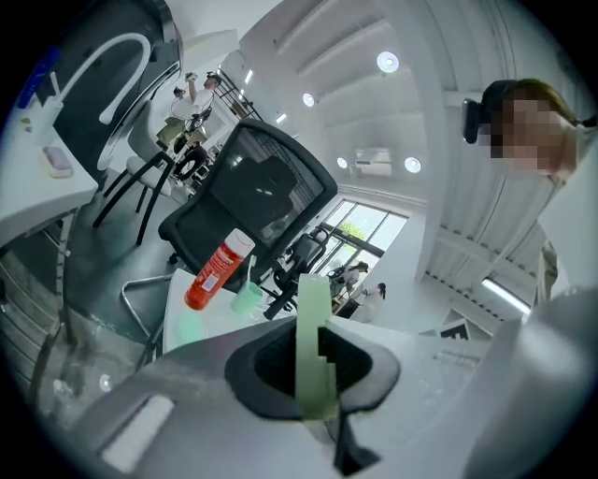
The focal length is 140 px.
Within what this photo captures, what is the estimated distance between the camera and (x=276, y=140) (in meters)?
0.38

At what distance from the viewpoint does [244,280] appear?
46.7 centimetres

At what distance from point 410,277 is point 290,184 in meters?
3.85

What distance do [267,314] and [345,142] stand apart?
19.944 ft

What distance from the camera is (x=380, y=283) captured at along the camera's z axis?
329.9cm

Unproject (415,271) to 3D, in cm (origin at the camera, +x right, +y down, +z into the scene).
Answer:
(282.5, 71.8, 293.2)

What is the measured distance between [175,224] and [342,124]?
18.994 ft

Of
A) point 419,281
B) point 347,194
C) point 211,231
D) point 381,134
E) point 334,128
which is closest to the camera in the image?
point 211,231

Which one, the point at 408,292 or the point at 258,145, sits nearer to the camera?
the point at 258,145

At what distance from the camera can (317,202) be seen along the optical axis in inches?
16.52

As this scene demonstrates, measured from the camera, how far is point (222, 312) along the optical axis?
0.33 metres

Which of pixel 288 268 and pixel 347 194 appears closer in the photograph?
pixel 288 268

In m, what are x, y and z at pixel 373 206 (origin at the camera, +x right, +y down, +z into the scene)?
(2.685, -1.404, 4.917)

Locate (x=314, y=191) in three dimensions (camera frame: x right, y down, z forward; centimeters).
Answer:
(3.6, -15.7, 41.0)

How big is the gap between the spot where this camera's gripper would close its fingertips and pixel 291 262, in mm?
1480

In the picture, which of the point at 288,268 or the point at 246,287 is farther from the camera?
the point at 288,268

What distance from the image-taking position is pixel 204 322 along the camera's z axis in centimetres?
25.3

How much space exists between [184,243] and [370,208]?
18.695 feet

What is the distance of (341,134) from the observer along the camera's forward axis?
438.6cm

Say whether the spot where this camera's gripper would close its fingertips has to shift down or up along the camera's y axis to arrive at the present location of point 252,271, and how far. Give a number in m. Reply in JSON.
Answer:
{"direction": "down", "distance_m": 0.052}

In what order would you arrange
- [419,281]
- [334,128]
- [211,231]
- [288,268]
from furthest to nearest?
1. [334,128]
2. [419,281]
3. [288,268]
4. [211,231]

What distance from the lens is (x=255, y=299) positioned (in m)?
0.38

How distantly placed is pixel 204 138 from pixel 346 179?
5729 mm

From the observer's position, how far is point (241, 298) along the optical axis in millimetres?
369

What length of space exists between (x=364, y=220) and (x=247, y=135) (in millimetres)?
5152

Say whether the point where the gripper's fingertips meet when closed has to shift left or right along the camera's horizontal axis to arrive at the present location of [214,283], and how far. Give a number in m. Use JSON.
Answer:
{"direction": "left", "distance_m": 0.190}

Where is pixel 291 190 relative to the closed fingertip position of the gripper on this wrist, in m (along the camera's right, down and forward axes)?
(-0.041, -0.219, 0.313)
